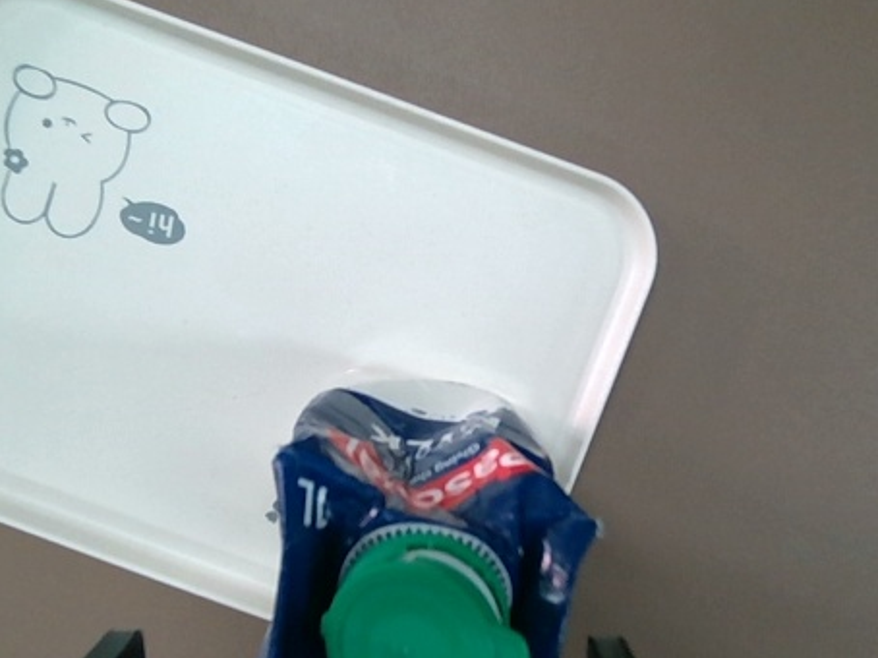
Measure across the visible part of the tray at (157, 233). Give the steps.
Physical size ~ 22.5 cm
Edge pixels: (137, 572), (321, 72)
Size in the image = sqrt((321 - 137)**2 + (572 - 72)**2) = 533 px
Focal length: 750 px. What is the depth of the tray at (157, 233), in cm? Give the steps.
Distance from the camera = focal length * physical size / size in the image = 750 * 22.5 / 533 = 31.7 cm
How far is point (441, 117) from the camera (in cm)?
30.7
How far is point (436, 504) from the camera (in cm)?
18.2
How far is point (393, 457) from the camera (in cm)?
20.3
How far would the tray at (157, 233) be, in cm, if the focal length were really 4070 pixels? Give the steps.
Distance from the camera = focal length * physical size / size in the image = 4070 * 22.5 / 533 = 171.8 cm
